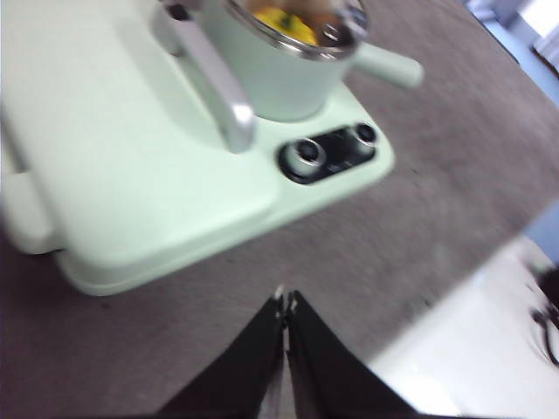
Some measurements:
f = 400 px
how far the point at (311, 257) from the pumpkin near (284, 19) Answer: 9.5in
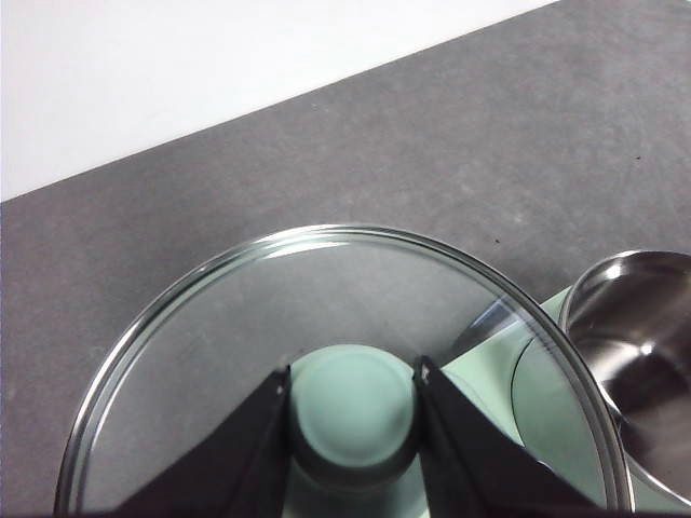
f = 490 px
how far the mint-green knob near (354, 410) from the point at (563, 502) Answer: 1.8in
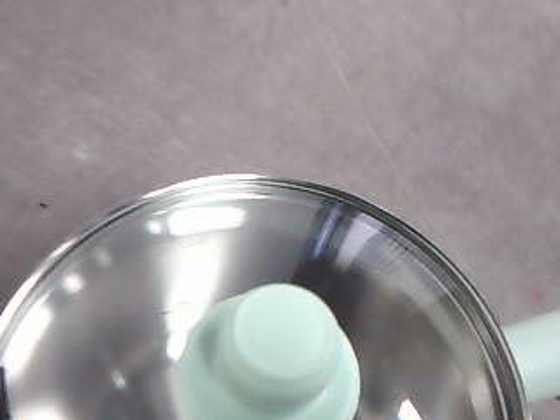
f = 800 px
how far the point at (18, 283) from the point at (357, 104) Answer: 9.1in
